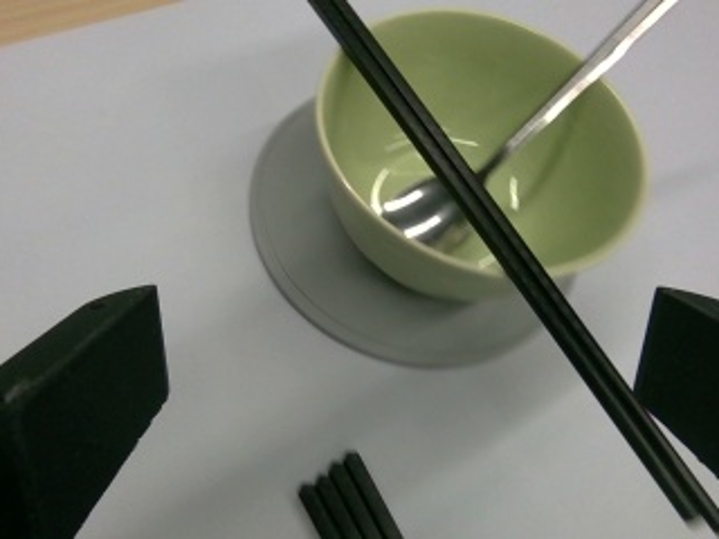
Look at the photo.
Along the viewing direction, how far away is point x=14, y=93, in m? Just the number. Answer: 0.233
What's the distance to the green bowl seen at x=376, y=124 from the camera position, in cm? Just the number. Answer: 21.5
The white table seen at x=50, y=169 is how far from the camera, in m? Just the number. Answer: 0.217
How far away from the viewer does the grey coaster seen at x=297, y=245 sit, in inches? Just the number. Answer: 8.4
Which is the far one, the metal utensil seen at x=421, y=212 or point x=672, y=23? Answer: point x=672, y=23
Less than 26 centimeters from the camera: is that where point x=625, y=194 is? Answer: Yep
